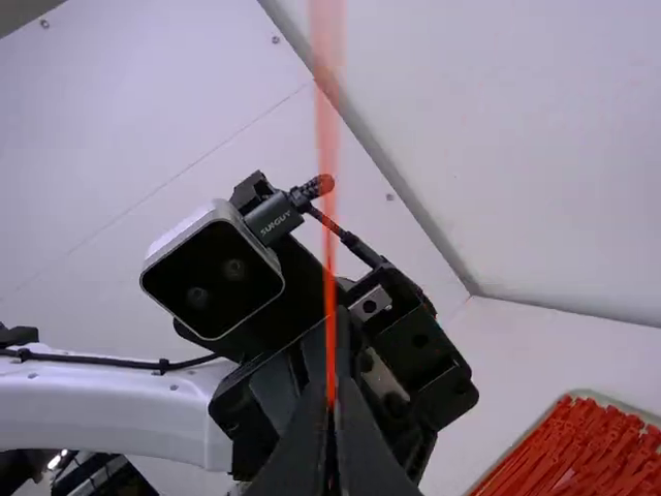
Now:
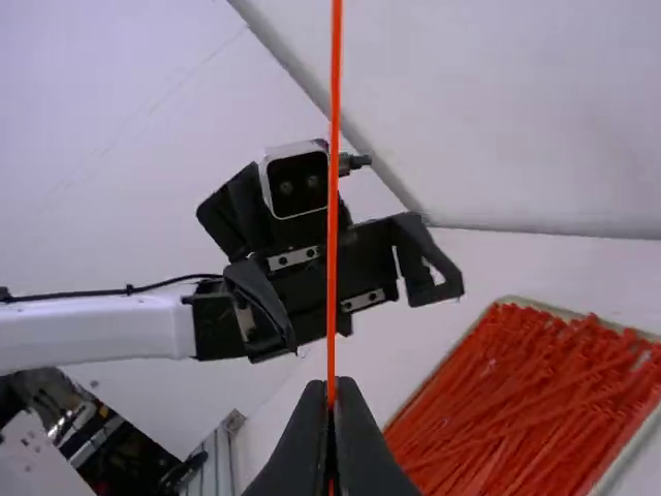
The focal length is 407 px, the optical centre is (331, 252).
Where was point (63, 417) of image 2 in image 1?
[66, 450]
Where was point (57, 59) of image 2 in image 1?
[131, 96]
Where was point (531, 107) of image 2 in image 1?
[623, 185]
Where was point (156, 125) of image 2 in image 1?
[214, 166]
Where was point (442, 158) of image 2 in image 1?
[505, 227]
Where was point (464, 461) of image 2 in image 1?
out of view
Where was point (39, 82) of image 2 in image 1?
[111, 115]
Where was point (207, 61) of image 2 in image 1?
[271, 109]
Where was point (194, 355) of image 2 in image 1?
moved
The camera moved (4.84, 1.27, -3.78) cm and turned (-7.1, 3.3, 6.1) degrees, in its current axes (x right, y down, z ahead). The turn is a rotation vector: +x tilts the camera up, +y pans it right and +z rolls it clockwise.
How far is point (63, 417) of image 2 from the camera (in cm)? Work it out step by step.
In image 1: (66, 450)
Lens distortion: small
Without the rotation = (66, 450) rotated by (7.1, -3.3, -6.1) degrees = (67, 424)
Shift in y = 424 - 417 = 7 px, too small to triangulate
Estimated depth ≈ 180.6 cm
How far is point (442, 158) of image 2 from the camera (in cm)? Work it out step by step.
In image 1: (505, 227)
Lens distortion: small
Without the rotation = (505, 227) rotated by (7.1, -3.3, -6.1) degrees = (475, 160)
Shift in x = 475 - 442 = 33 px
Pixels from centre = 475 - 331 = 144 px
Depth = (focal length · move right - pixels from centre · move ahead) / shift = (407 · 4.84 - 144 · (-3.78)) / 33 = (1969.88 - (-544.32)) / 33 = 2514.2 / 33 = 76.2 cm
